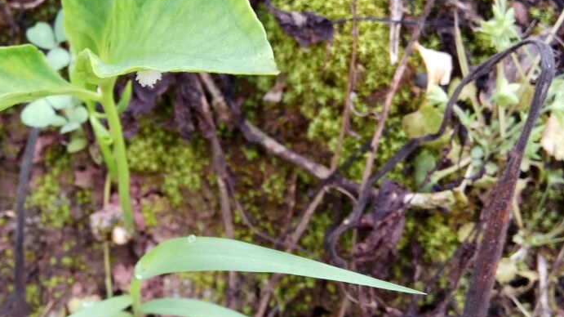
Q1. Which is closer to the camera if you compare the green stem at (117,150) and the broad green leaf at (242,263)?
A1. The broad green leaf

Q2. How far is pixel (46,5) from where the picture was taken, in mm?
A2. Roughly 182 millimetres

Q3. Would you say pixel (345,121) sits under 300 millimetres away from the camera? (yes/no)
A3. Yes

Q4. Give an estimate of the distance between the broad green leaf at (242,263) and the green stem at (117,150). Measure in mm.
A4. Roughly 38 millimetres

Q5. Report the depth value at pixel (421,181). Measure in mm.
A5. Roughly 157 millimetres

Q6. i need the depth for pixel (551,279)
Measure in mm.
A6. Roughly 155 millimetres

Q7. Work out how far pixel (345,121) is from pixel (551,279). Measure in mm.
A7. Roughly 53 millimetres

